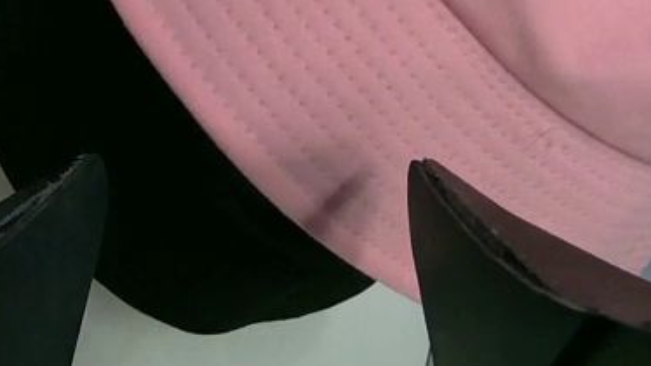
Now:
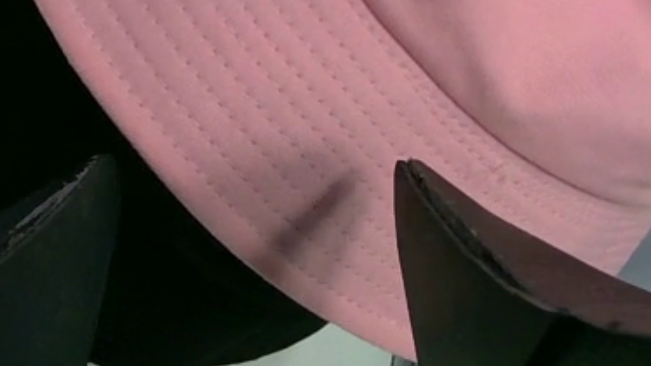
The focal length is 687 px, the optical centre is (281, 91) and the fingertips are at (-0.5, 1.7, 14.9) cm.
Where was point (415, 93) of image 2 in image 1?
[463, 57]
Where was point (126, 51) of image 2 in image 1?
[178, 13]
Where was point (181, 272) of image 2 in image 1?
[229, 230]
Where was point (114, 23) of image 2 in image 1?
out of view
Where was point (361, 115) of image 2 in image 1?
[408, 78]
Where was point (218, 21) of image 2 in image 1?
out of view
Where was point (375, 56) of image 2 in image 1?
[423, 19]
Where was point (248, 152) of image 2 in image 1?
[297, 112]
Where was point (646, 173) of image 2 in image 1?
out of view
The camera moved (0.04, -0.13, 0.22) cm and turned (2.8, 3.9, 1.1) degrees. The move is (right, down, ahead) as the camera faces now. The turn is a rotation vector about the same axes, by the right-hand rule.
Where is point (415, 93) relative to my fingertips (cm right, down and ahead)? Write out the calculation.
Same point in image 1: (463, 57)
Lens distortion: small
With the camera's turn undone = (463, 57) rotated by (-2.8, -3.9, -1.1) degrees = (413, 88)
Disparity in y = 88 − 93 = -5 px, too small to triangulate
Estimated depth ≈ 17.0 cm
Right of the camera = (x − centre x) × depth / focal length = (415 − 281) × 17.0 / 687 = 3.3 cm
Down from the camera = (y − centre y) × depth / focal length = (93 − 91) × 17.0 / 687 = 0.0 cm
From the fingertips = (right, down, depth) − fingertips = (3.3, 0.0, 17.0) − (-0.5, 1.7, 14.9) = (3.8, -1.7, 2.1) cm
Between the fingers? no
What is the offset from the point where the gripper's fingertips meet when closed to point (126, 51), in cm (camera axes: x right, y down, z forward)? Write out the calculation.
Same point in image 1: (178, 13)
Lens distortion: small
With the camera's turn undone = (178, 13) rotated by (-2.8, -3.9, -1.1) degrees = (129, 49)
Disparity in x = 129 − 126 = 3 px, too small to triangulate
Estimated depth ≈ 15.6 cm
Right of the camera = (x − centre x) × depth / focal length = (126 − 281) × 15.6 / 687 = -3.5 cm
Down from the camera = (y − centre y) × depth / focal length = (51 − 91) × 15.6 / 687 = -0.9 cm
From the fingertips = (right, down, depth) − fingertips = (-3.5, -0.9, 15.6) − (-0.5, 1.7, 14.9) = (-3.0, -2.6, 0.7) cm
Between the fingers? no
